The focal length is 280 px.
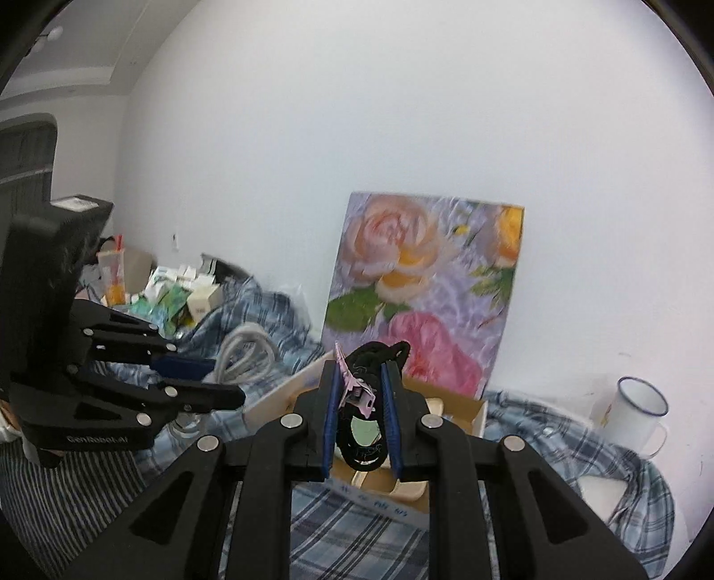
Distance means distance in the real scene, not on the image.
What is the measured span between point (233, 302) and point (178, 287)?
0.149 meters

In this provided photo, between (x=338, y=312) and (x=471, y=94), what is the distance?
44.1cm

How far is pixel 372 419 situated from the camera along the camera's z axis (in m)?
0.106

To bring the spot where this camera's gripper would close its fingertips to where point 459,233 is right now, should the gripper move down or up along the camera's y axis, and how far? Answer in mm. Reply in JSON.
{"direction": "up", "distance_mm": 128}

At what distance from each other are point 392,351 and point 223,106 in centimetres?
89.4

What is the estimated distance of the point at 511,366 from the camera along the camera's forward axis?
39.4 centimetres

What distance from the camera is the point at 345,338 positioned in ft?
1.535

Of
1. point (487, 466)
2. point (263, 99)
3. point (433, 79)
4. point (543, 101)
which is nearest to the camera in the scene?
point (487, 466)

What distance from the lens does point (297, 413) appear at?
8.7cm

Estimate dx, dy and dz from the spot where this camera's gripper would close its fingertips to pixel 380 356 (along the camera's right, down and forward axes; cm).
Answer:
(1.1, -0.8, 0.0)

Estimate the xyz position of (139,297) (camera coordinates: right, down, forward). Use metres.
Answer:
(-0.434, 0.001, 0.426)

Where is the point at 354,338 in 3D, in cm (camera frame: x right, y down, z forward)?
(-0.2, 6.9, 45.8)

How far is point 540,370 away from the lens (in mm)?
366

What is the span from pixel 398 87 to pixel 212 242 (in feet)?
2.223

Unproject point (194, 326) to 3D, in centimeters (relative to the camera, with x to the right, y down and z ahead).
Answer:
(-32.7, 6.0, 48.8)

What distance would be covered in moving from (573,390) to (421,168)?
0.454 m

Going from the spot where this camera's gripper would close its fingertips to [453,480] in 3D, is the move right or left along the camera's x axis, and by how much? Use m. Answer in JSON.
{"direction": "right", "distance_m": 0.022}

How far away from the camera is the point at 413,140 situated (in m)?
0.396

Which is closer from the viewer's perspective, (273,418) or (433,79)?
(273,418)

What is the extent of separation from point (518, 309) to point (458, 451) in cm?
38.3

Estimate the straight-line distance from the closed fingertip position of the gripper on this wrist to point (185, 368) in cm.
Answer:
11.1

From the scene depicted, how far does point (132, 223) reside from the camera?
125.7cm

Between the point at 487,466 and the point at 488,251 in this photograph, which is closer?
the point at 487,466

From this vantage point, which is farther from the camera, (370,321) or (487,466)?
(370,321)

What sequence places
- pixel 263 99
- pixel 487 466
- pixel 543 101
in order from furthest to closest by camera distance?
pixel 263 99 > pixel 543 101 > pixel 487 466

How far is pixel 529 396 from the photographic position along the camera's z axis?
38.0 cm

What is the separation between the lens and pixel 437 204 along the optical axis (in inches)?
15.07
